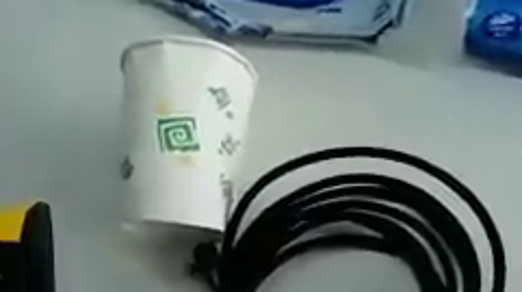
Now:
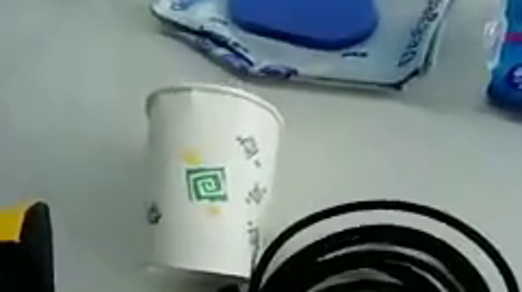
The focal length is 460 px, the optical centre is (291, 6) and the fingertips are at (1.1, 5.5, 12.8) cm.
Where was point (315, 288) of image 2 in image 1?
[292, 243]
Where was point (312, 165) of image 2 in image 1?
[288, 119]
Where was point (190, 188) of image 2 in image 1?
[161, 139]
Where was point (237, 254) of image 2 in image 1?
[209, 205]
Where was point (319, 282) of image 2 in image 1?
[296, 236]
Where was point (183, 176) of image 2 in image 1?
[154, 127]
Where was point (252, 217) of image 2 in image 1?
[225, 168]
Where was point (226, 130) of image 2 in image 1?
[197, 81]
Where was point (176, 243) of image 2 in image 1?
[148, 195]
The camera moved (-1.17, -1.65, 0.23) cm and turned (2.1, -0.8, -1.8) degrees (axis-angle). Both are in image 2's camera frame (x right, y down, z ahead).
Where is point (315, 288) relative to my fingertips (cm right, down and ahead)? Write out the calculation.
Match in image 1: (292, 243)
Lens distortion: too large to triangulate
Depth ≈ 18.8 cm
Right of the camera ≈ 1.1 cm
Down from the camera ≈ 13.4 cm
Offset = (right, down, depth) - fingertips = (1.1, 13.4, 18.8) - (1.1, 5.5, 12.8) = (0.0, 7.9, 6.0) cm
Would closing now pinch that exact spot? no
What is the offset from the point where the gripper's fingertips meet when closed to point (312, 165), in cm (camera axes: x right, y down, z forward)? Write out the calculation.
Match in image 1: (288, 119)
Lens distortion: too large to triangulate
Depth ≈ 24.4 cm
Right of the camera ≈ 1.2 cm
Down from the camera ≈ 8.8 cm
Offset = (right, down, depth) - fingertips = (1.2, 8.8, 24.4) - (1.1, 5.5, 12.8) = (0.1, 3.3, 11.6) cm
Would closing now pinch that exact spot? no
